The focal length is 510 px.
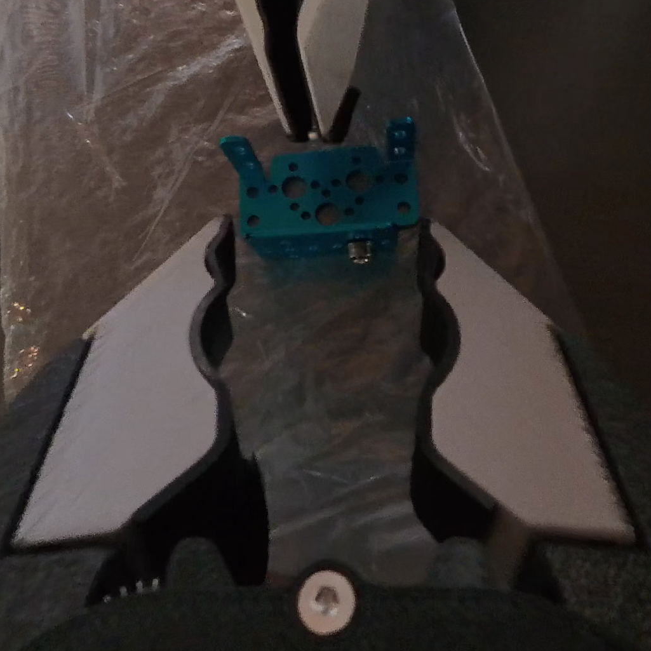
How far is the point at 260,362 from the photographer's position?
0.522 ft

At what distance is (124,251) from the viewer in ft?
0.564

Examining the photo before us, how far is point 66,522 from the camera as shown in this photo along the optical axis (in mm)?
66

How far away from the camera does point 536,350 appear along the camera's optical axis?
89mm

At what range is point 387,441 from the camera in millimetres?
150

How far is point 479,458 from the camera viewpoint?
73mm

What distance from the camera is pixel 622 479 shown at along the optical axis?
7.0cm

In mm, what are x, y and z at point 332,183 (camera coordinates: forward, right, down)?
(148, 2, -43)

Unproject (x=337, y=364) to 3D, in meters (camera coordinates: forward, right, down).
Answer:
(0.156, 0.004, 0.010)

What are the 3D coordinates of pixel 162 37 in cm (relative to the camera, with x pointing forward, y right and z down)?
(18.4, -6.2, -11.1)

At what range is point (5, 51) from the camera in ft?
0.633

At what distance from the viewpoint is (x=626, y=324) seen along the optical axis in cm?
14.6
